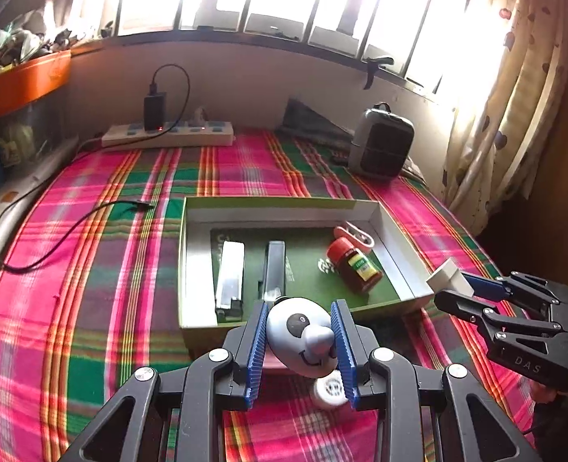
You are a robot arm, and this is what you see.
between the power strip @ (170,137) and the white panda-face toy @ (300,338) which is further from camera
power strip
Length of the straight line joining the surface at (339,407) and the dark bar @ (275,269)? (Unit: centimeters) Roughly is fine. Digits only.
12
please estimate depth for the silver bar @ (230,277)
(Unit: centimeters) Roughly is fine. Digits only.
21
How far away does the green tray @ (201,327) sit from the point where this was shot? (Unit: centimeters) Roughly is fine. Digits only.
15
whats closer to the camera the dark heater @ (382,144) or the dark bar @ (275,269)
dark bar
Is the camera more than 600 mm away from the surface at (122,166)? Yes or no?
no
